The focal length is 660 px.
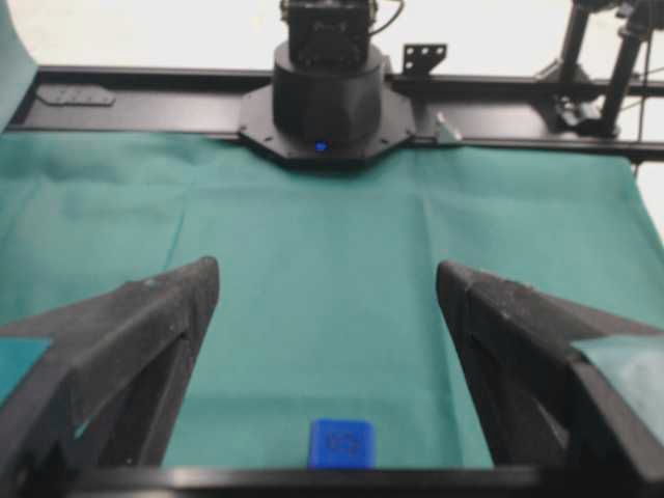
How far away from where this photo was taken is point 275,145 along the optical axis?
70.8 cm

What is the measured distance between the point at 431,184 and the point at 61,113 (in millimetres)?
457

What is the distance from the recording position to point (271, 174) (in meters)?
0.699

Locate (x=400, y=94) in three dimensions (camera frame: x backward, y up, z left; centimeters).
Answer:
(-80.3, 18.3, -9.8)

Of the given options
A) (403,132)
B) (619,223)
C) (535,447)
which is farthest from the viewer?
(403,132)

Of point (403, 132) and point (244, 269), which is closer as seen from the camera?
point (244, 269)

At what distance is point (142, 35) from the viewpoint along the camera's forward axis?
1.320m

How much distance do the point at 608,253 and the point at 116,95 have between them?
24.01 inches

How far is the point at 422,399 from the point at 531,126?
1.465ft

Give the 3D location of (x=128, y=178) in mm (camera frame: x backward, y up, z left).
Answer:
(-691, 69, 201)

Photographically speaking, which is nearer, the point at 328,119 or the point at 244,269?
the point at 244,269

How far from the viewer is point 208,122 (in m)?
0.792

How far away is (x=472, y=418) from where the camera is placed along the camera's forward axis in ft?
1.535

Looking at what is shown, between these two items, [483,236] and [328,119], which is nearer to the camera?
[483,236]

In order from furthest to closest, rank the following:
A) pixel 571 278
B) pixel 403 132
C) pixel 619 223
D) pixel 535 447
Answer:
pixel 403 132 > pixel 619 223 > pixel 571 278 > pixel 535 447

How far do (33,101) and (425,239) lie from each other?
535 millimetres

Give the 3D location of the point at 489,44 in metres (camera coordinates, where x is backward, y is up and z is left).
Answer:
(-1.204, 0.368, -0.308)

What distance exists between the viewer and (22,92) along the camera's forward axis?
2.691 ft

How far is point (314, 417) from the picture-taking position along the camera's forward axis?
1.531 ft

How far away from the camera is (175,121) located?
2.605 ft

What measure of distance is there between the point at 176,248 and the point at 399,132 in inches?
11.28

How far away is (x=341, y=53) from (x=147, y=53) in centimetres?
67.2

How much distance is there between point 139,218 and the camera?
641 mm
